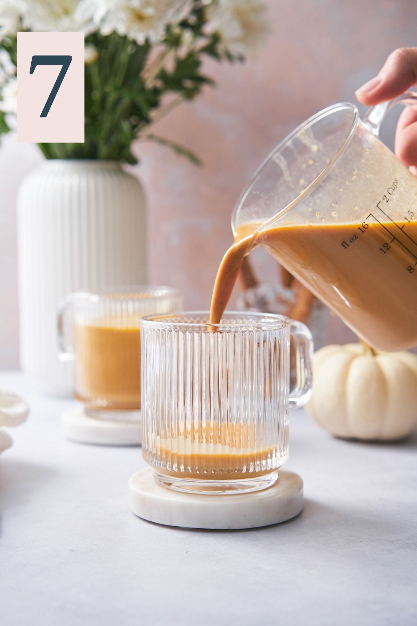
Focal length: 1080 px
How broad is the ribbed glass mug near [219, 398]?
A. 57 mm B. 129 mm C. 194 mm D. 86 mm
D.
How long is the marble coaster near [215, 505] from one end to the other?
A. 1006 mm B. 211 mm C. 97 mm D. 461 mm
C.
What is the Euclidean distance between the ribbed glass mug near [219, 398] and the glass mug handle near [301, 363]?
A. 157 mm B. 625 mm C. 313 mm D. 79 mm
D.
